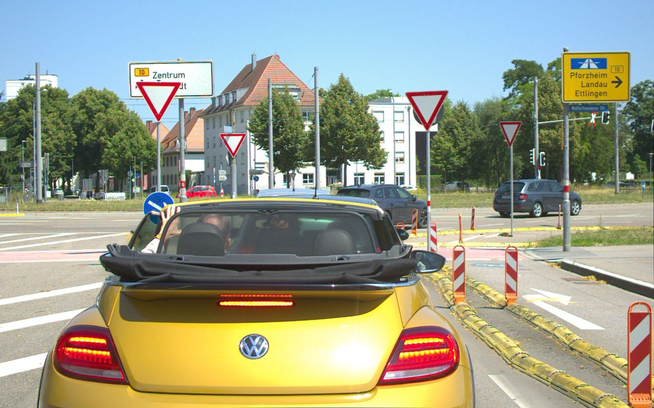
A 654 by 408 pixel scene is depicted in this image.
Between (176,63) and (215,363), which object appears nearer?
(215,363)

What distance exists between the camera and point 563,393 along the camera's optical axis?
862 centimetres

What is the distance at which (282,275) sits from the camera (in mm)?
4850

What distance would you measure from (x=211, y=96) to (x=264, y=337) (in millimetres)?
21389

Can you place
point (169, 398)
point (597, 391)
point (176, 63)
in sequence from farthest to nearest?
point (176, 63), point (597, 391), point (169, 398)

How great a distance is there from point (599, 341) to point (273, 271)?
24.1 ft

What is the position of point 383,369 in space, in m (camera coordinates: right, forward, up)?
(0.22, 4.42, -0.64)

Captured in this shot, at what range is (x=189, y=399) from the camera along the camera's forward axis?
4.33m

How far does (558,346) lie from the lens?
11.2 meters

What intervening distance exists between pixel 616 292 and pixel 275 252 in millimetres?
12197

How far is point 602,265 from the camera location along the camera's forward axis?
20669mm

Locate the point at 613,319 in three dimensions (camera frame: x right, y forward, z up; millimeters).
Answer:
(3357, 13588, -1382)

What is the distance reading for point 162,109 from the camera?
21370mm

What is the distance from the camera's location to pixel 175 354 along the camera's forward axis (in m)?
4.42

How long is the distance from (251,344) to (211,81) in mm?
21446

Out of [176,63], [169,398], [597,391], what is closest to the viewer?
[169,398]

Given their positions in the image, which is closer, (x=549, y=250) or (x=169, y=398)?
(x=169, y=398)

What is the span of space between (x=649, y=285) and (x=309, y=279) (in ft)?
42.6

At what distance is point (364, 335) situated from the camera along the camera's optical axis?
4521 mm

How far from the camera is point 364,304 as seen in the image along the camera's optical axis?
4.53m

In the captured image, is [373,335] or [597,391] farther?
[597,391]

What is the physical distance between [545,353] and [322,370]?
668cm

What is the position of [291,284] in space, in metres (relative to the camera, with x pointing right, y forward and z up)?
(-0.14, 4.80, -0.34)
